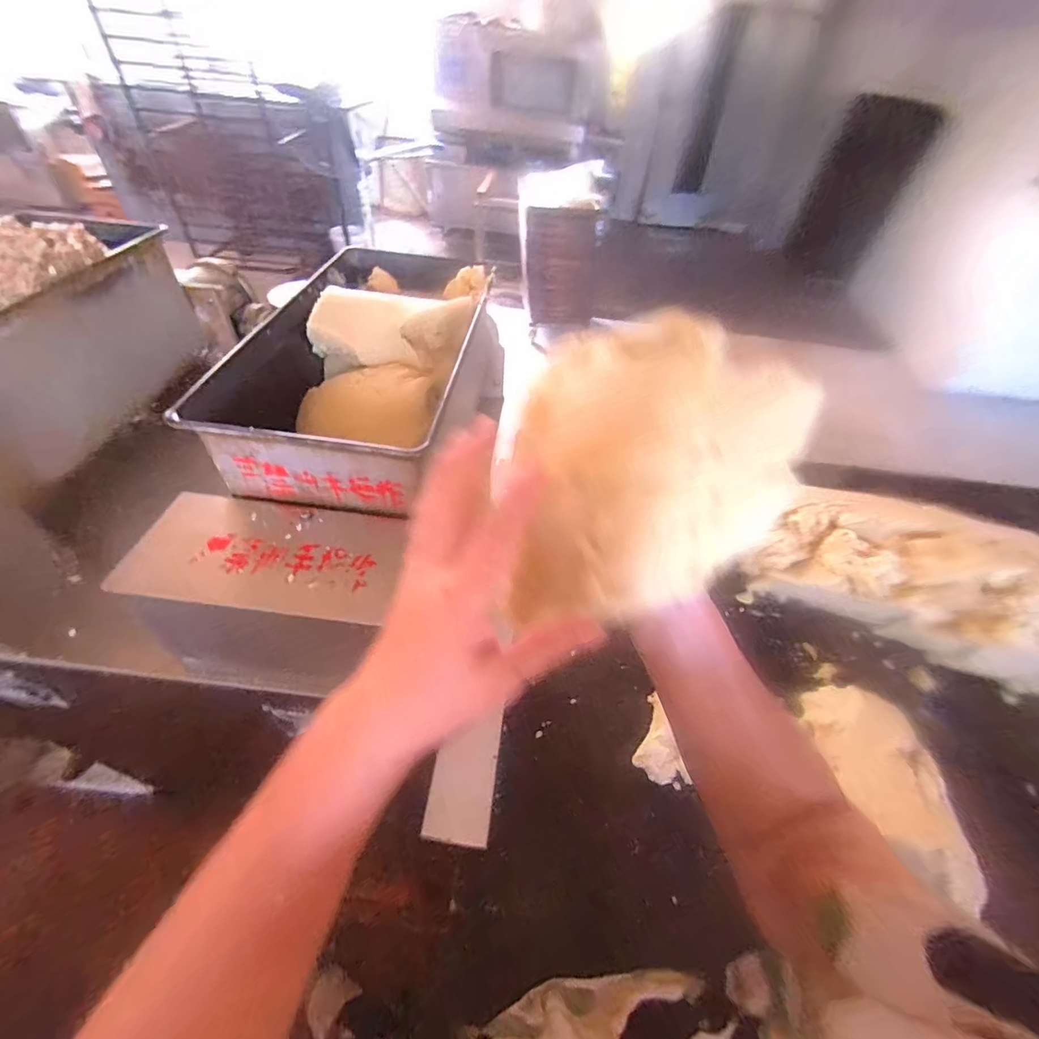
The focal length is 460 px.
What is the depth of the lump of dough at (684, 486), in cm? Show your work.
Opposite edges: (666, 309), (666, 606)
Actual size ≈ 18.7 cm
Size in pixels = 606 - 309 = 297 px
Distance = focal length × actual size / size in pixels = 460 × 18.7 / 297 = 29.0 cm
